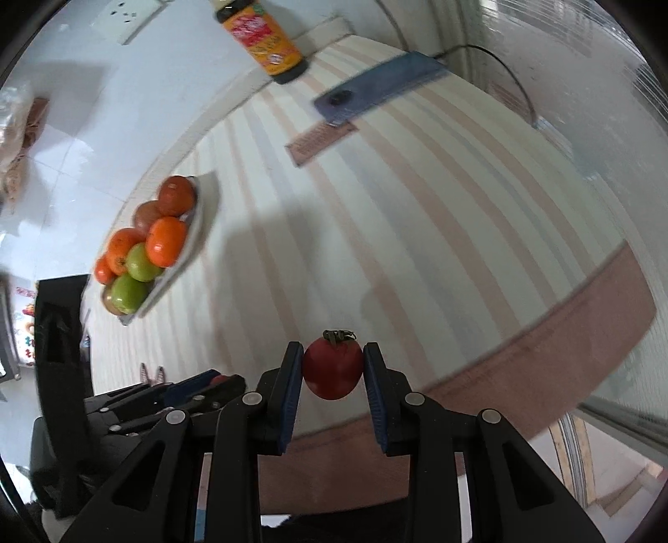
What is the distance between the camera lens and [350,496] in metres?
0.15

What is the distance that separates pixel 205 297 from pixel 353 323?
174 mm

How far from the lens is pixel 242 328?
22.6 cm

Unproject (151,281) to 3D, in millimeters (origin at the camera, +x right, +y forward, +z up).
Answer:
(-262, 307, 3)

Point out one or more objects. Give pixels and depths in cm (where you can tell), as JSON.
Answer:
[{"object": "green stem", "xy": [339, 337], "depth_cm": 11.4}, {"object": "blue phone", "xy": [375, 85], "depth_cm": 22.5}, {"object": "pale plate", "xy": [190, 243], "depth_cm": 26.7}, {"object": "brown card", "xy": [321, 139], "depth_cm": 24.2}, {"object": "sauce bottle", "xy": [267, 40]}]

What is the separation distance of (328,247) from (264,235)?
7.3cm

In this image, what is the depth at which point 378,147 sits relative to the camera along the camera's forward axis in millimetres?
209

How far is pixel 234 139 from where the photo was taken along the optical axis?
32.1 centimetres

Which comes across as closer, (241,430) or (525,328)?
(241,430)

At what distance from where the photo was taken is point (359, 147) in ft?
0.72

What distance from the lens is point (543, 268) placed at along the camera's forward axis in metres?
0.13

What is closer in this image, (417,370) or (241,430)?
(241,430)

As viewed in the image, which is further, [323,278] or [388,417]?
[323,278]

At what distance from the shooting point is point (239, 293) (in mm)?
238

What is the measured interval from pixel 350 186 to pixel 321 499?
0.881 feet

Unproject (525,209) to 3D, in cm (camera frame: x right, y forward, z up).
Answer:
(14.2, 14.5, 5.4)

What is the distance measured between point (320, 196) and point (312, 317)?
0.11 meters

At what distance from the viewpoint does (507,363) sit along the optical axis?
132mm
